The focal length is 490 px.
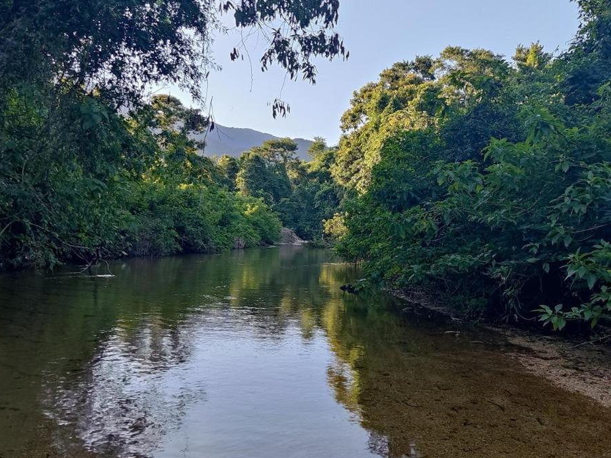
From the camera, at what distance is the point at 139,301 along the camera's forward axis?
11.5 m

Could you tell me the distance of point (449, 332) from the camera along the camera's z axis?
28.6 ft

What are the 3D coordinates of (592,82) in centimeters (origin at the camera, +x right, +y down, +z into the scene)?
(635, -323, 1078)

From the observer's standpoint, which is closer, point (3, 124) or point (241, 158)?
point (3, 124)

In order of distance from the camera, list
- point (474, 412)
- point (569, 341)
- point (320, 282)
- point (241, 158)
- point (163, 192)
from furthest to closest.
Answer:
point (241, 158), point (163, 192), point (320, 282), point (569, 341), point (474, 412)

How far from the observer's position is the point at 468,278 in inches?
392

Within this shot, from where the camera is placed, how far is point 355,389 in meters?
5.46

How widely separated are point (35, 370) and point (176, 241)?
83.6 feet

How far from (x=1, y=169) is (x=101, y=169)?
1.66 metres

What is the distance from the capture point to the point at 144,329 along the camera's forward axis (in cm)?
832

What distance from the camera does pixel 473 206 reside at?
8742 mm

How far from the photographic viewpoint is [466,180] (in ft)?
28.9

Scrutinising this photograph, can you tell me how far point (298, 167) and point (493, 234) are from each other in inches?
2433

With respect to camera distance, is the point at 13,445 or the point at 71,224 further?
the point at 71,224

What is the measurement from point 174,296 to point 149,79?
6.05 m

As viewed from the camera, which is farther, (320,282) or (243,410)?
(320,282)

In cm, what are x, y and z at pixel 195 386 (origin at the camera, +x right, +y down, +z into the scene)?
(-124, 177, 540)

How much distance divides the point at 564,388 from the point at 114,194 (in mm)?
7980

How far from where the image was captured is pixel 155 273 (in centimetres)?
1834

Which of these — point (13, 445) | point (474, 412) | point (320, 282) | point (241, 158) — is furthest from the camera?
point (241, 158)

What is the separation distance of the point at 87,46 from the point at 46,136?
154 centimetres

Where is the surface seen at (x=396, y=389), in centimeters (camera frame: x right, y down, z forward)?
(102, 182, 541)

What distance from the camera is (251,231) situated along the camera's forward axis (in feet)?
151
